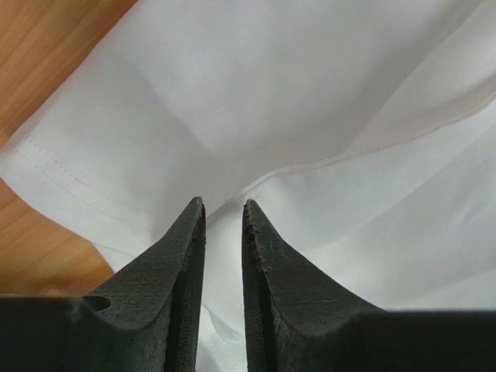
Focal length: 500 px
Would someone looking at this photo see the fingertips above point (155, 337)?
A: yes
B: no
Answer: A
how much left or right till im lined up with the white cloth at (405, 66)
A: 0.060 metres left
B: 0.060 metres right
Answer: B
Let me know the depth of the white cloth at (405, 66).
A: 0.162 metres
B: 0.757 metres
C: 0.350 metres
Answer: A
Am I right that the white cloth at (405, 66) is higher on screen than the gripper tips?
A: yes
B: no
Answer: A
